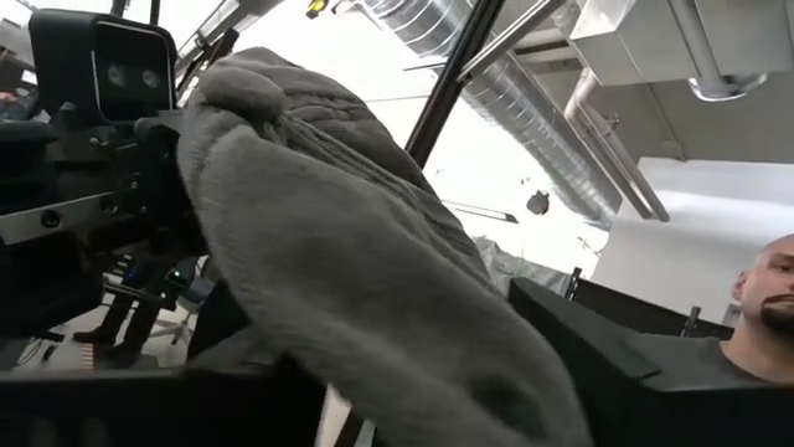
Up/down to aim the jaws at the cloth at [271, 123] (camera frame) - Up
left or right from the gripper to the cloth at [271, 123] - Left
